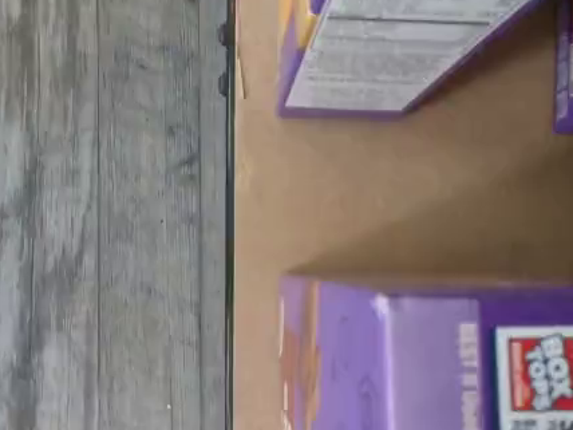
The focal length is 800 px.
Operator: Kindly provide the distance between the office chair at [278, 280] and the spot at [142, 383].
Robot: not in frame
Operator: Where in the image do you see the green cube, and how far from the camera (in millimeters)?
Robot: green cube not visible
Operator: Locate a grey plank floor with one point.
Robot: [14, 239]
